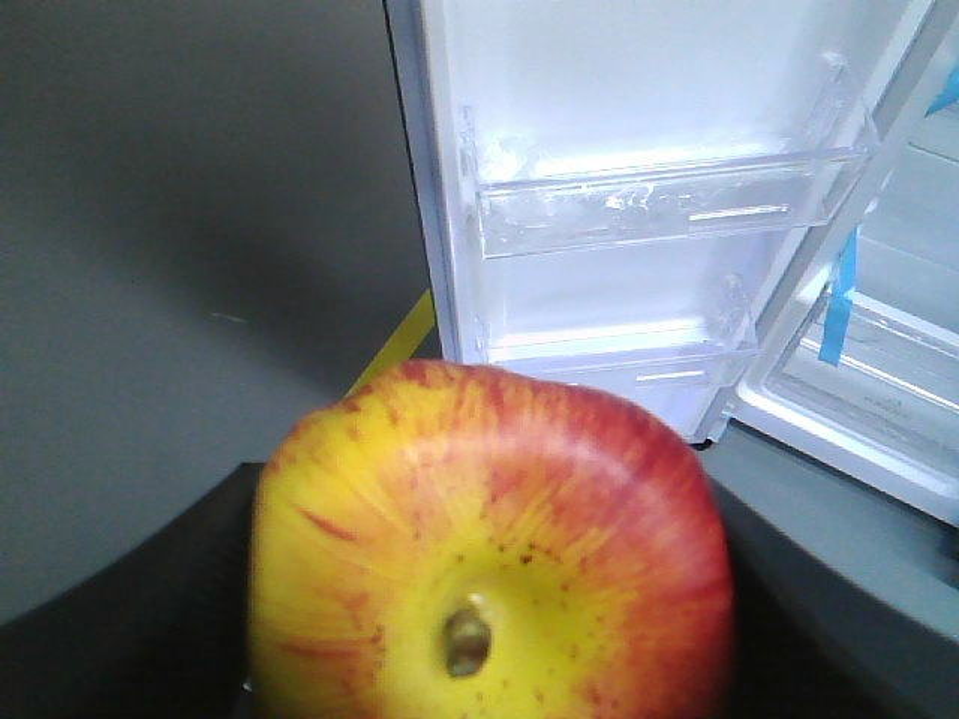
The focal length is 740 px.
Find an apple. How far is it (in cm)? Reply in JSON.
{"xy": [487, 542], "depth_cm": 8.7}
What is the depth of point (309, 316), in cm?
137.4
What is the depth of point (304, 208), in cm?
151.8
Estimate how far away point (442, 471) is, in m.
0.09
